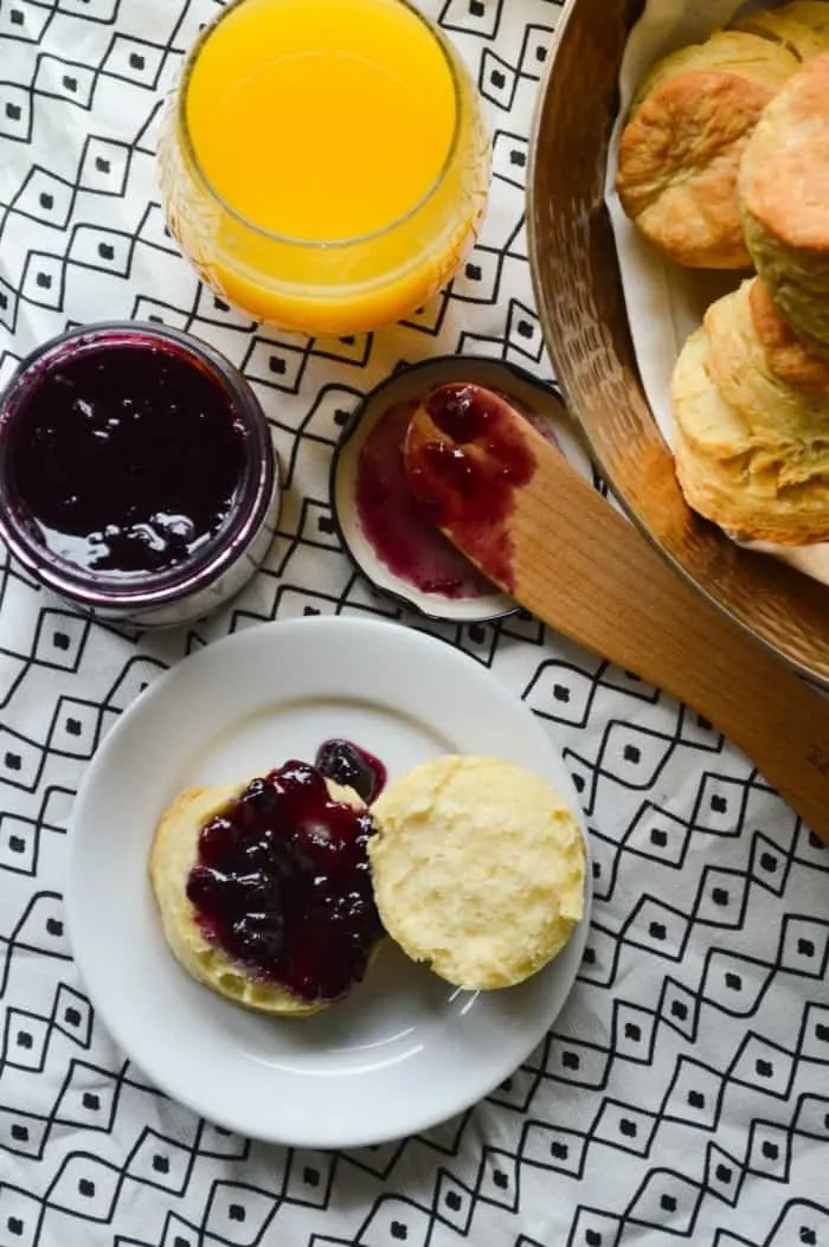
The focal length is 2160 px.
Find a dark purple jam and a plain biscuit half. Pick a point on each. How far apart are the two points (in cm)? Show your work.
Dark purple jam: pixel (289, 886), depth ≈ 65.4 cm
Plain biscuit half: pixel (477, 871), depth ≈ 65.5 cm
Gap across the image ≈ 5.7 cm
Depth gap = 65.5 − 65.4 = 0.1 cm
Distance = √(gap across the image² + depth gap²) = √(5.7² + 0.1²) = 5.7 cm
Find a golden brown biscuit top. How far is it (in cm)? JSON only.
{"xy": [691, 165], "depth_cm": 59.3}
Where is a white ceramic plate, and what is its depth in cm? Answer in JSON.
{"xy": [399, 1001], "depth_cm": 68.3}
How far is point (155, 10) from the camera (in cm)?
68.5
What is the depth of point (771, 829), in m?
0.69
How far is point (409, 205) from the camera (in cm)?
63.3
